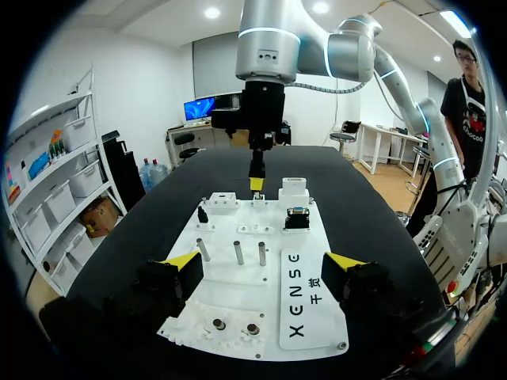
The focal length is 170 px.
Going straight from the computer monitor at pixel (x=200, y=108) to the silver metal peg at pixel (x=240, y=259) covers 122.4 in.
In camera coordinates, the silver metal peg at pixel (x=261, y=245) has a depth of 7.4 in.
